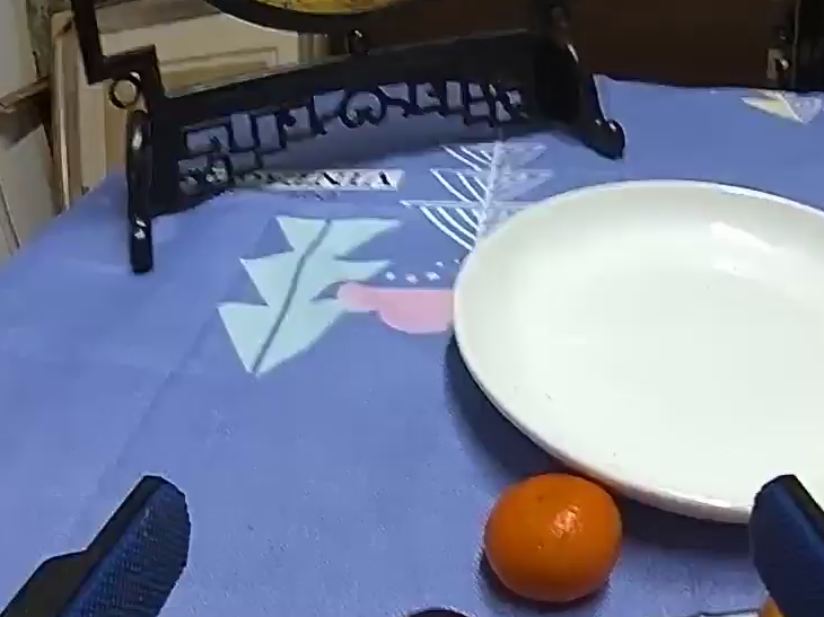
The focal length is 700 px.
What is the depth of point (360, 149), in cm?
54.5
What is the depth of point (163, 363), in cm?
33.9
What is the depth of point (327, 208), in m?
0.48
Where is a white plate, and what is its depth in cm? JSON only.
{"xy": [693, 341], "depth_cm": 32.7}
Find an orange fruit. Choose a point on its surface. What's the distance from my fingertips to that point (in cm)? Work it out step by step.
Where the fingertips would meet: pixel (466, 472), depth ≈ 13.1 cm
Orange fruit: pixel (555, 529), depth ≈ 20.6 cm
Ahead = object depth − fingertip depth = 20.6 − 13.1 = 7.5 cm
Right of the fingertips ≈ 2.8 cm
Down from the fingertips ≈ 3.9 cm
Total distance = √(ahead² + right² + down²) = √(7.5² + 2.8² + 3.9²) = 8.9 cm
